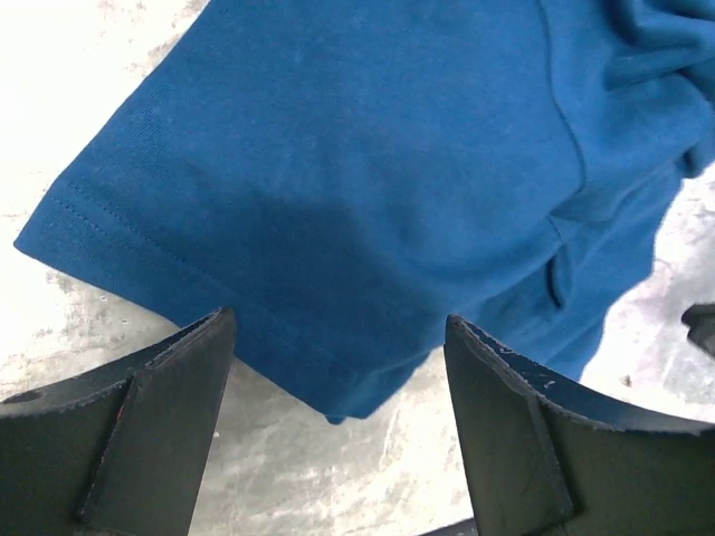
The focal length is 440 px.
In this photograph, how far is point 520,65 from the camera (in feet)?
0.550

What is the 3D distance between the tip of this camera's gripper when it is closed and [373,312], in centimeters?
2.6

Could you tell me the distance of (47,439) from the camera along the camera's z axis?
0.061 m

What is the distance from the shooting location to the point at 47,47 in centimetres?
13.0

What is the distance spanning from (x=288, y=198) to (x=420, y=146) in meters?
0.051

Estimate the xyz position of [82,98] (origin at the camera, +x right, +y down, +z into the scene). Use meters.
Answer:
(-0.086, -0.054, 0.136)

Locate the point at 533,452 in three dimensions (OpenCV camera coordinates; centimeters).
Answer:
(3.1, 3.1, 7.5)

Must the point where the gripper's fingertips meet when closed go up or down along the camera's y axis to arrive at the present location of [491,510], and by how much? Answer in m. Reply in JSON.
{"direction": "down", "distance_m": 0.036}

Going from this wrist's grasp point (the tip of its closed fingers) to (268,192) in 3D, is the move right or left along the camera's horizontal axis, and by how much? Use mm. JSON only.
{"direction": "left", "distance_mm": 24}

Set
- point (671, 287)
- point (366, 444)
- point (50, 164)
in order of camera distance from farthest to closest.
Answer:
point (671, 287) > point (366, 444) > point (50, 164)

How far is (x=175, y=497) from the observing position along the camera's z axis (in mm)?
104

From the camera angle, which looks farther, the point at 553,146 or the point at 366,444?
the point at 366,444

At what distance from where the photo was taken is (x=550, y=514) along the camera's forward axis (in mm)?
69

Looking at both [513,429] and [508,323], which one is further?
[508,323]

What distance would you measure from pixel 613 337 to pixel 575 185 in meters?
0.174

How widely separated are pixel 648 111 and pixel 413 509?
0.744 feet

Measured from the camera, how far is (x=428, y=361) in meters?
0.224

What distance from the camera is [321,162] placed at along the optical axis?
0.506 ft

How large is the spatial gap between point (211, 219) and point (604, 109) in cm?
16.7

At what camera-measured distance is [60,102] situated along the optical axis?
0.134 m

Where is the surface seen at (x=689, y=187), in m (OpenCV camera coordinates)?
(0.242, -0.061, 0.313)

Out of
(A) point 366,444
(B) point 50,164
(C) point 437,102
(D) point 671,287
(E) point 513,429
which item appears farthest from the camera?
(D) point 671,287

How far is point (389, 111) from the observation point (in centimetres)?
15.6

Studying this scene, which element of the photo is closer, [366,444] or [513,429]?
[513,429]

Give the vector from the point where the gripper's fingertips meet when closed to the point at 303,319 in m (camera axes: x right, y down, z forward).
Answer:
(-0.014, 0.001, 0.021)

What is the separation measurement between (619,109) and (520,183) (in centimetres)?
6.3

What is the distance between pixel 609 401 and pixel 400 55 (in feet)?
0.428
